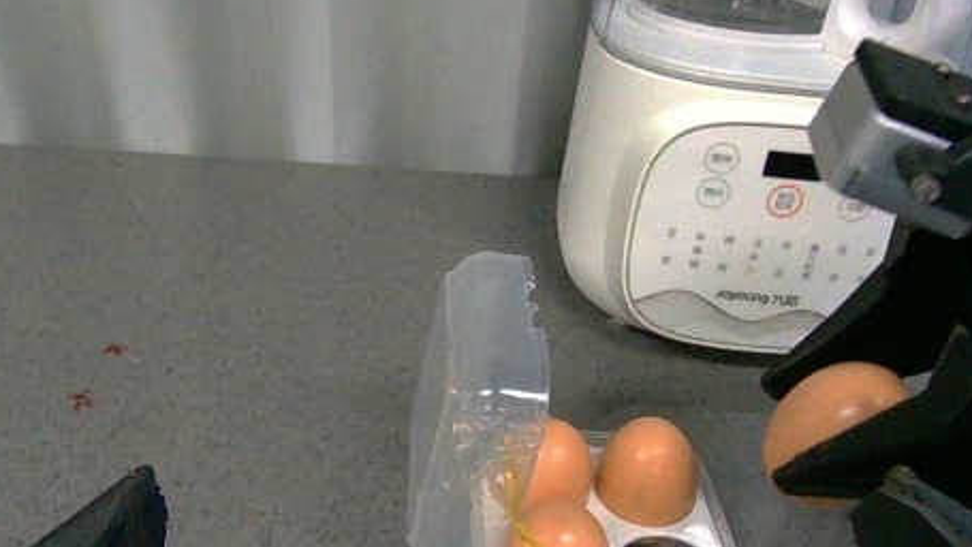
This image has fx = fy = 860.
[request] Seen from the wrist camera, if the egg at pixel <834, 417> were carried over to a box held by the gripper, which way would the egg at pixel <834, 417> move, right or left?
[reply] left
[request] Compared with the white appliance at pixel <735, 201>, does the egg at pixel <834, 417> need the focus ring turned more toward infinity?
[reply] no
